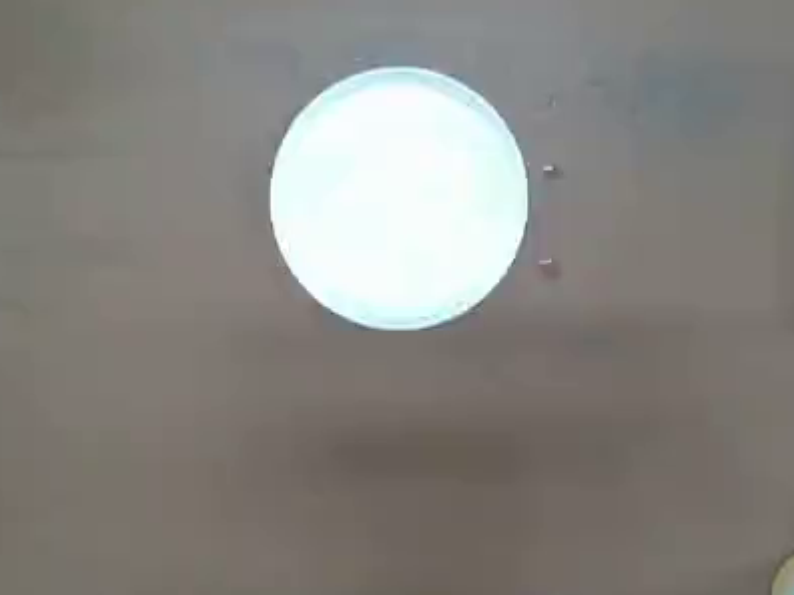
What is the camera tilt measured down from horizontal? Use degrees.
81
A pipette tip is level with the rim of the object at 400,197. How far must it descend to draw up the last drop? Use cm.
1.6
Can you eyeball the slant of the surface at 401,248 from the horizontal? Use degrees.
4
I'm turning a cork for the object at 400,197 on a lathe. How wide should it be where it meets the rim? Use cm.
17.1
